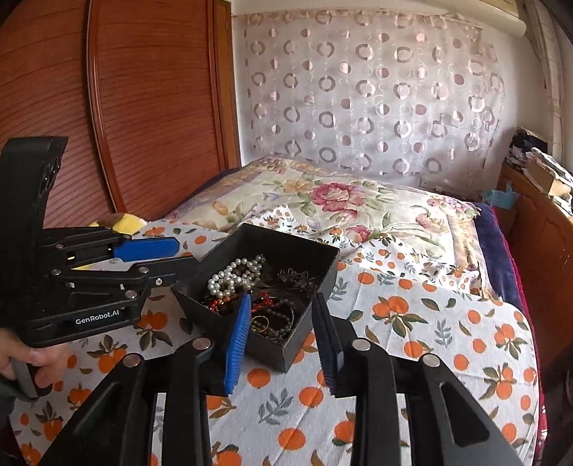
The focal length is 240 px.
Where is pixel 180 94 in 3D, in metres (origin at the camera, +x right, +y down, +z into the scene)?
(-0.500, -0.665, 0.902)

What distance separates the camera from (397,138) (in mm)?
1675

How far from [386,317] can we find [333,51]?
2.028 meters

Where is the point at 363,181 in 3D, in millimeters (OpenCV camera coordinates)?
(423, -286, 1233)

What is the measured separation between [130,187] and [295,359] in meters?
0.935

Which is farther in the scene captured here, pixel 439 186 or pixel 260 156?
pixel 260 156

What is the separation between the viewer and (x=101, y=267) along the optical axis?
12.23 inches

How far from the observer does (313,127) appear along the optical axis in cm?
192.5

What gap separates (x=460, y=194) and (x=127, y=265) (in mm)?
2198

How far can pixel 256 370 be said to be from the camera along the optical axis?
7.46 inches

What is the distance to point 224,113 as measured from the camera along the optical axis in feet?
3.991

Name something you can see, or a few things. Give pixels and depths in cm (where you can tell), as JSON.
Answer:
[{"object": "gold ring", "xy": [260, 322]}, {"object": "black open box", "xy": [309, 328]}, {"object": "white pearl necklace", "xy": [235, 276]}, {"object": "wooden wardrobe", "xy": [130, 98], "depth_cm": 66.5}]

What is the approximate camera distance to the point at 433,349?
18.7 cm

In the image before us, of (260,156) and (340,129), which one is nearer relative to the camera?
(340,129)

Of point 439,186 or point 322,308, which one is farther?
point 439,186

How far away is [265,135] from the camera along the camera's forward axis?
6.989ft

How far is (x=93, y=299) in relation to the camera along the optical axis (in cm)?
8.5

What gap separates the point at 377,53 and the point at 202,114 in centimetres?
142.8
